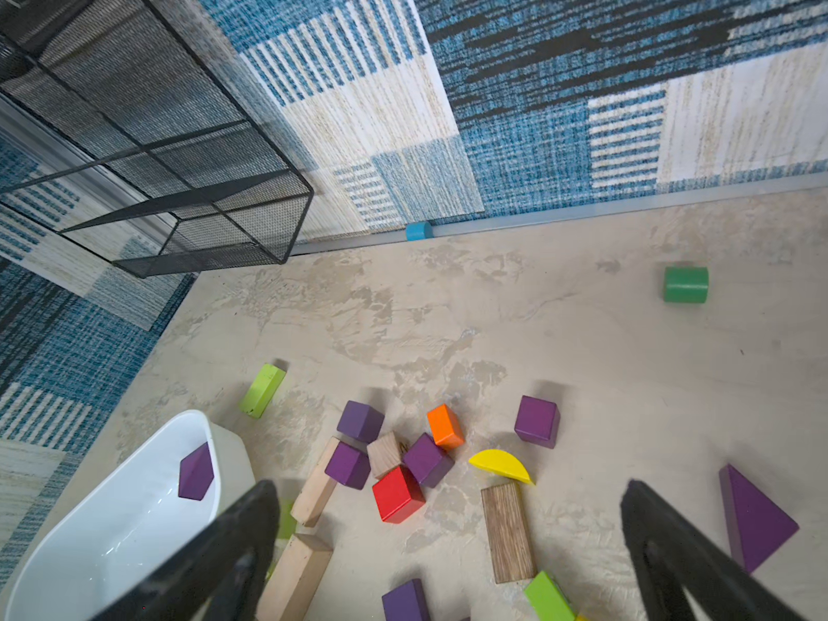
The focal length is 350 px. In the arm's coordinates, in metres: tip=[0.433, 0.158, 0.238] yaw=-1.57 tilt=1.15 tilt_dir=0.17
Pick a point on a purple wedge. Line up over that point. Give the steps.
Purple wedge: pixel (755, 518)
Spot straight below the gripper: (560, 562)
Gap right in the picture: about 0.123 m
Gap up in the picture: about 0.017 m
Picture right, in the arm's axes = (cos(yaw), sin(yaw)) = (cos(-1.57), sin(-1.57)) = (0.001, -1.000)
Picture up, in the arm's axes = (-sin(yaw), cos(yaw)) = (1.000, 0.001)
Move = gap right * picture right + gap up * picture up = 0.123 * (0.001, -1.000) + 0.017 * (1.000, 0.001) = (0.017, -0.123) m
New position = tip + move = (0.433, 0.158) + (0.017, -0.123) = (0.450, 0.035) m
Distance to move = sqrt(0.017^2 + (-0.123)^2) = 0.124 m
Lined up before moving (within 0.02 m)? 0.124 >= 0.02, so no
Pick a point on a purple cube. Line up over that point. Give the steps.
Purple cube: pixel (535, 420)
Spot straight below the gripper: (560, 562)
Gap right in the picture: about 0.000 m
Gap up in the picture: about 0.088 m
Picture right, in the arm's axes = (cos(yaw), sin(yaw)) = (cos(-1.57), sin(-1.57)) = (0.001, -1.000)
Picture up, in the arm's axes = (-sin(yaw), cos(yaw)) = (1.000, 0.001)
Move = gap right * picture right + gap up * picture up = 0.000 * (0.001, -1.000) + 0.088 * (1.000, 0.001) = (0.088, 0.000) m
New position = tip + move = (0.433, 0.158) + (0.088, 0.000) = (0.521, 0.158) m
Distance to move = sqrt(0.088^2 + 0.000^2) = 0.088 m
Lined up before moving (within 0.02 m)? 0.088 >= 0.02, so no
